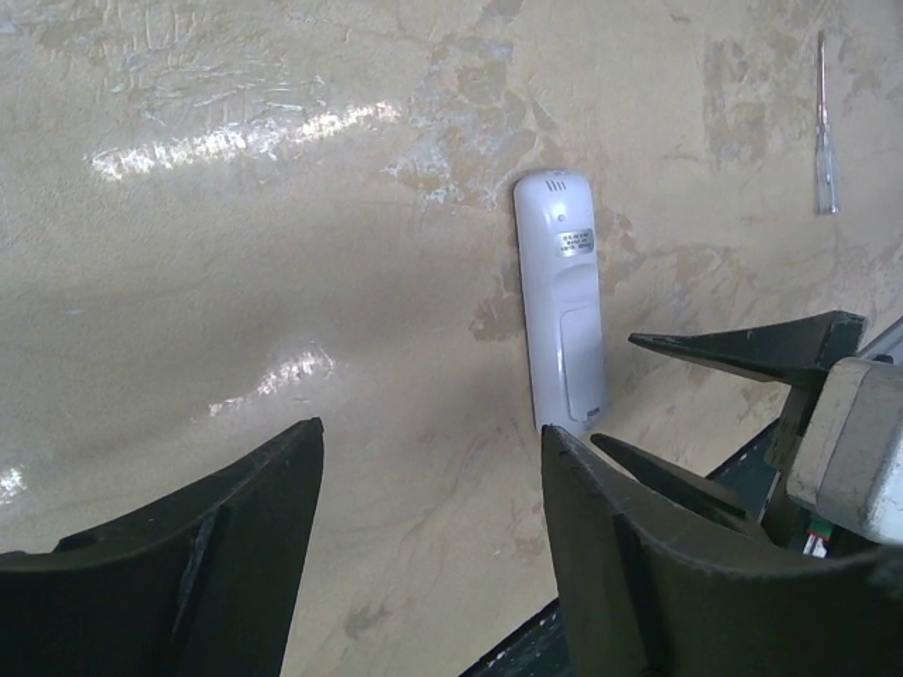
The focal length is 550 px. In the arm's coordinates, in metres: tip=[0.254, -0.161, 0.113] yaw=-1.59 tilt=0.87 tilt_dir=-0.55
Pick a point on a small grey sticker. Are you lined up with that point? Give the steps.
Small grey sticker: at (574, 243)
Where the gripper would land if lowered straight down: (314, 374)
Error right in the picture ≈ 0.127 m
Error up in the picture ≈ 0.058 m
Picture right, in the arm's axes = (cos(yaw), sin(yaw)) = (cos(-1.59), sin(-1.59)) = (-0.019, -1.000)
Picture up, in the arm's axes = (-sin(yaw), cos(yaw)) = (1.000, -0.019)
Move = error right * picture right + error up * picture up = 0.127 * (-0.019, -1.000) + 0.058 * (1.000, -0.019) = (0.056, -0.128) m
Target = tip + move = (0.254, -0.161) + (0.056, -0.128) = (0.310, -0.289) m
Distance to move = sqrt(0.056^2 + (-0.128)^2) = 0.140 m
Lined up (within 0.02 m)? 0.140 >= 0.02, so no
